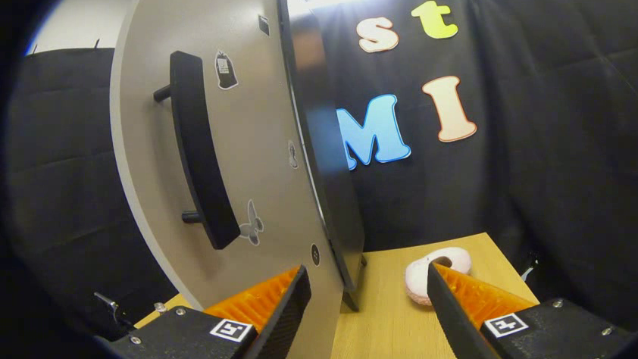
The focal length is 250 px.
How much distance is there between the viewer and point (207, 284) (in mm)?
155

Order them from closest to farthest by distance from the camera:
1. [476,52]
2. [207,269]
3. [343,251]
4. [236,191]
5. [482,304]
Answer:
[482,304] < [207,269] < [236,191] < [343,251] < [476,52]

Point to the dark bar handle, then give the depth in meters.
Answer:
(201, 147), 0.146 meters

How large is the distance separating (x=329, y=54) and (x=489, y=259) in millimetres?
1134

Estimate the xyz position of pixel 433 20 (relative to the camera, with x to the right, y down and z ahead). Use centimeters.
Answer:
(50.0, -84.6, 81.0)

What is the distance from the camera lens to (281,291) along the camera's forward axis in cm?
12.1

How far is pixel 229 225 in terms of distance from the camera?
16.2cm

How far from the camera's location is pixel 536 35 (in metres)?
0.416

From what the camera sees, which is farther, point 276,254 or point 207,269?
point 276,254

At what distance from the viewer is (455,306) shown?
0.086 metres

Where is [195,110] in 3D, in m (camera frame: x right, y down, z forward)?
(-0.084, -0.049, 0.141)

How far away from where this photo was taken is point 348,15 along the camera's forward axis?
960 millimetres

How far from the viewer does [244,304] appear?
0.103 m

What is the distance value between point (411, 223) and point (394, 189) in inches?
6.91

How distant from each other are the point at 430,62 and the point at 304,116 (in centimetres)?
77.1

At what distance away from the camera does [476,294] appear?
91 mm

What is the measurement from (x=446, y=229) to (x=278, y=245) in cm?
81.4

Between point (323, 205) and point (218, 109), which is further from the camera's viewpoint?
point (323, 205)
